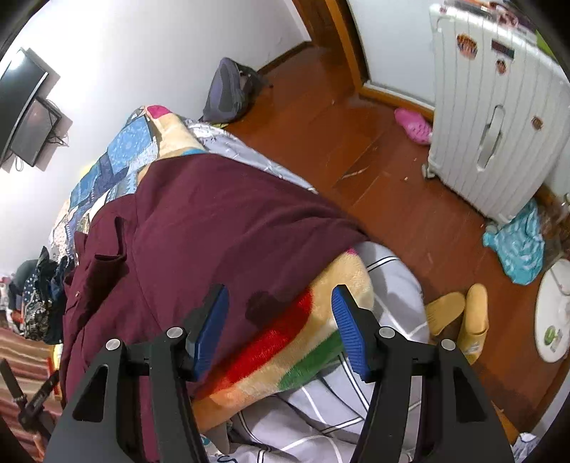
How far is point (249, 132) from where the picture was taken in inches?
47.7 inches

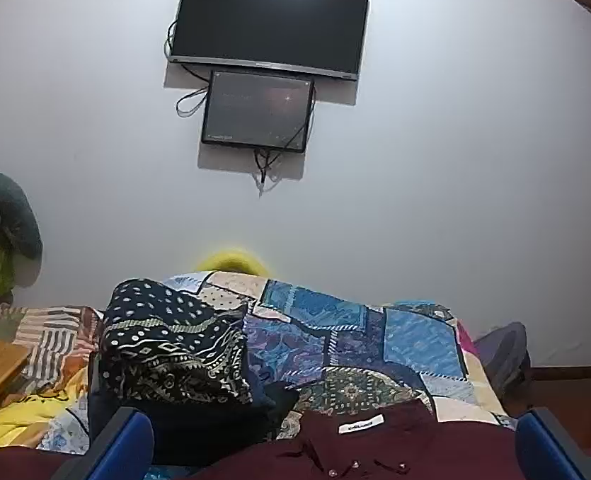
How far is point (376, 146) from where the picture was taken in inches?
69.1 inches

